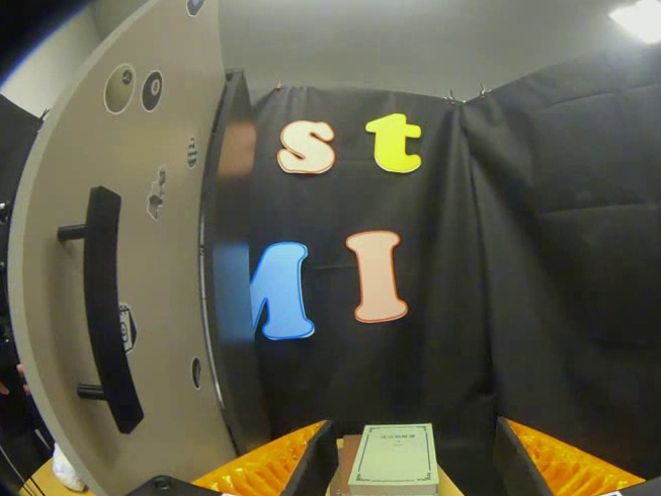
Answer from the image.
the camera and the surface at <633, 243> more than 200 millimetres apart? yes
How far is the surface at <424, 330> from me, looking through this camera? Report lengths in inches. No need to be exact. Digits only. 37
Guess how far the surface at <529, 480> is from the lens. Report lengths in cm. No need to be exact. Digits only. 7
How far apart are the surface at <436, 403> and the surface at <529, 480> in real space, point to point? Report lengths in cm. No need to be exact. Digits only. 95
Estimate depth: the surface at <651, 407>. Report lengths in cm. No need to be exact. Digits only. 36
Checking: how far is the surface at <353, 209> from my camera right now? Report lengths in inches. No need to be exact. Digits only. 40
